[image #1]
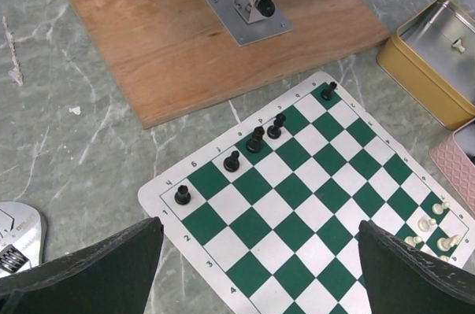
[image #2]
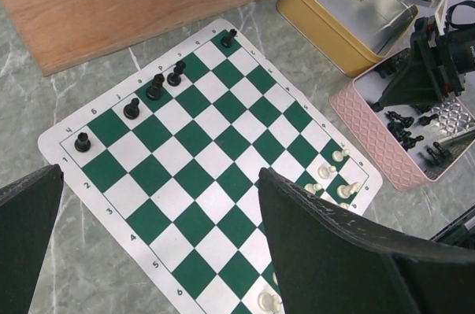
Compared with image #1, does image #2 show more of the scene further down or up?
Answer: down
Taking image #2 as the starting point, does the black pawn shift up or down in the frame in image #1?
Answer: down
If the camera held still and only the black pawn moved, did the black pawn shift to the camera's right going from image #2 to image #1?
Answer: yes
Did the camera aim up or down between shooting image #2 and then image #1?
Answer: up
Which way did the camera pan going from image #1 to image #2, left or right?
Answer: right
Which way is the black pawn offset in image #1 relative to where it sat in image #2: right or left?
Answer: right
